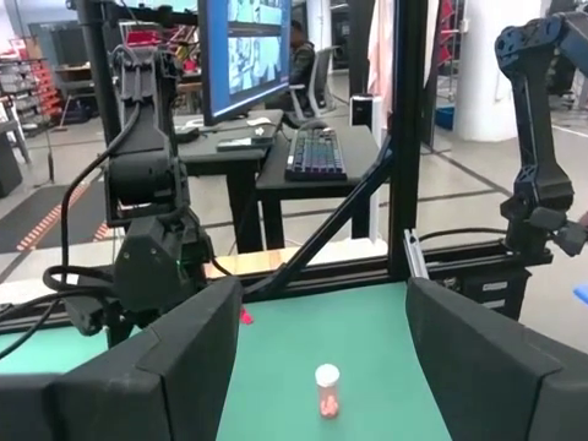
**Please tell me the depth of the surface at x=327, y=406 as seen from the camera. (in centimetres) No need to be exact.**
46cm

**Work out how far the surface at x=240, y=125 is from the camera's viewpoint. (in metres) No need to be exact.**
1.27m

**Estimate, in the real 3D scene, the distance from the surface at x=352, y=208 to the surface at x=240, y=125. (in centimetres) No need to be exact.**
75cm

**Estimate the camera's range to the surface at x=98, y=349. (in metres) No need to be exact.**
0.59m

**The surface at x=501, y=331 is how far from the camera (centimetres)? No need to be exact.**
7cm

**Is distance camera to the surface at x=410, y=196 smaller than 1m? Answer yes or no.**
Yes

